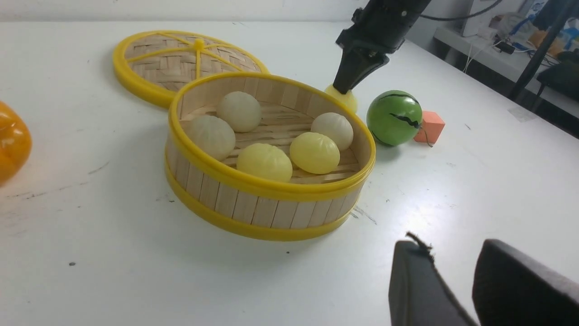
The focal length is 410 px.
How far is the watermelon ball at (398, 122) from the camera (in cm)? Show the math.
Real span ≈ 7.3 cm
Opposite edges: (380, 95), (409, 139)
Span in pixels = sqrt((409 - 380)^2 + (139 - 95)^2) = 53 px
Depth = focal length * real span / span in pixels = 410 * 7.3 / 53 = 56.5 cm
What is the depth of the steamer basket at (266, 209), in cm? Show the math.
Real span ≈ 19.3 cm
Opposite edges: (169, 127), (362, 187)
Span in pixels = sqrt((362 - 169)^2 + (187 - 127)^2) = 202 px
Depth = focal length * real span / span in pixels = 410 * 19.3 / 202 = 39.2 cm
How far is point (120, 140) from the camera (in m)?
0.446
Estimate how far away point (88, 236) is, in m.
0.339
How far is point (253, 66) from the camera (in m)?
0.635
